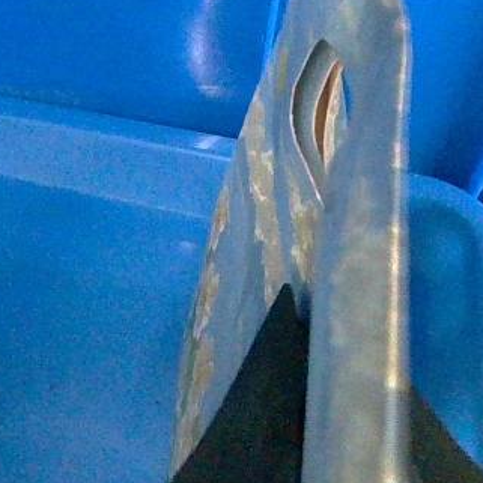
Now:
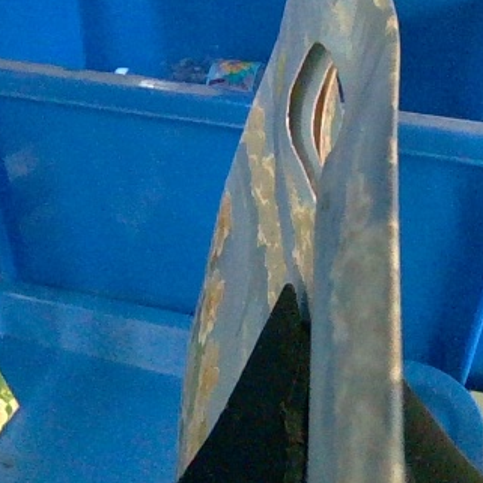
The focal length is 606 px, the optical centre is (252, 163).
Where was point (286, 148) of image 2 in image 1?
moved
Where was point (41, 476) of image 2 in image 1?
out of view
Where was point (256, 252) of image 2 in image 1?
moved
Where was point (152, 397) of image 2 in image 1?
[69, 222]
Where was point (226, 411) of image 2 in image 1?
on the gripper
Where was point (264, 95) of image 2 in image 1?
moved
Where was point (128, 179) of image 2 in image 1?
out of view
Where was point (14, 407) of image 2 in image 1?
out of view
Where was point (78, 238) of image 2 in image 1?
out of view
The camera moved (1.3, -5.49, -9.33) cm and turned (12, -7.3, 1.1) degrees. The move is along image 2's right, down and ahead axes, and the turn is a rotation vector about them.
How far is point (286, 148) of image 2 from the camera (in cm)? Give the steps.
In image 1: it moved, so can't triangulate
Estimated depth ≈ 12.3 cm
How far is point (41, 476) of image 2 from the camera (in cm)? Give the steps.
In image 1: out of view, so can't triangulate
Estimated depth ≈ 30.7 cm
